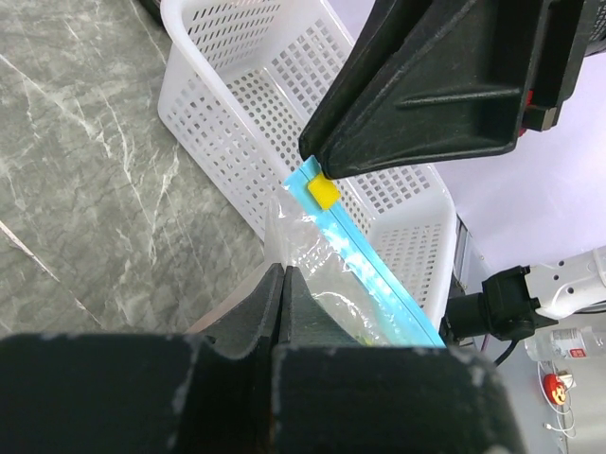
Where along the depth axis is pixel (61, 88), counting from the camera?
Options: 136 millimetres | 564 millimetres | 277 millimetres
277 millimetres
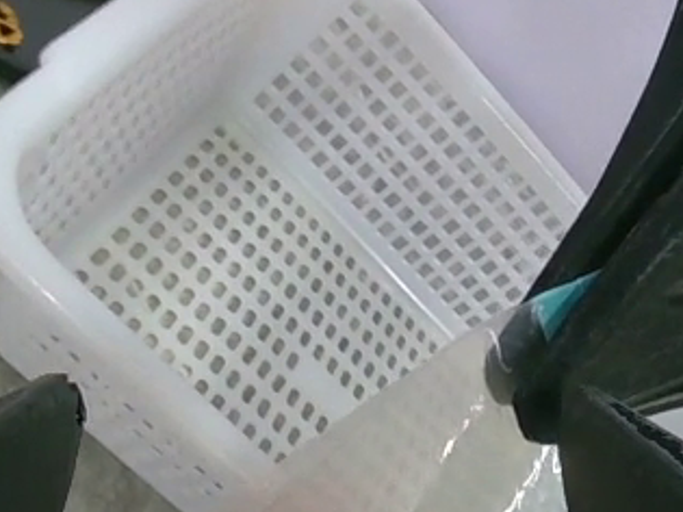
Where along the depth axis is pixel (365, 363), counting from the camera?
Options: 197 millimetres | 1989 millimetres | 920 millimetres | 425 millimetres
425 millimetres
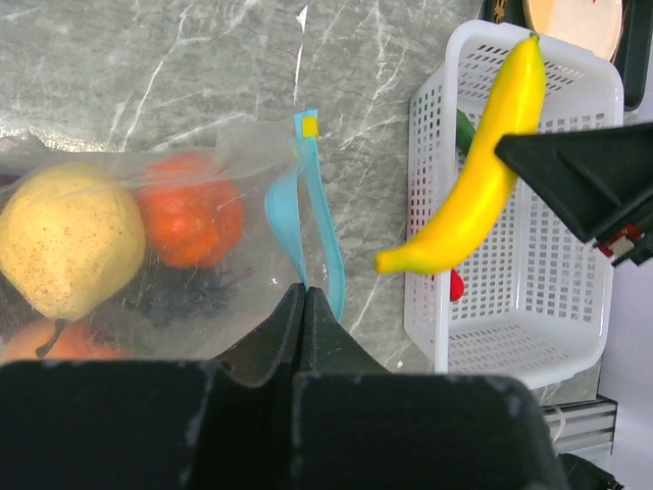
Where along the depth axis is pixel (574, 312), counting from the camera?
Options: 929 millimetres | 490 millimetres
490 millimetres
